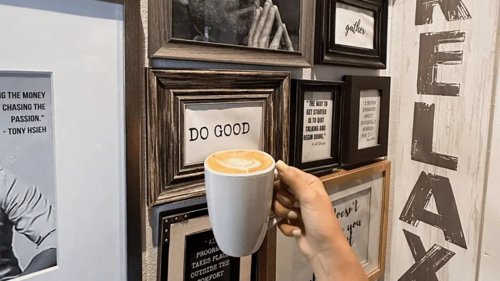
> does the white ceramic mug sit further than 10 inches away from the lens
(yes/no)
yes
> I'm trying to tell which is farther from the camera, pixel column 376, row 39 or pixel column 159, row 114.
pixel column 376, row 39
> Distance from camera: which is greater, pixel column 221, row 173 or pixel column 378, row 184?
pixel column 378, row 184
> If you stretched a string from the gold picture frame at column 342, row 198 straight to the white ceramic mug at column 240, row 207, how long would it be? No need to be exact.
about 13 inches
> Estimate the distance from the camera to the gold picture frame at column 342, row 198. No need to be exact.
about 32 inches
> How far does pixel column 378, row 184 sit from pixel column 376, row 39? No need to be exact.
about 10 inches
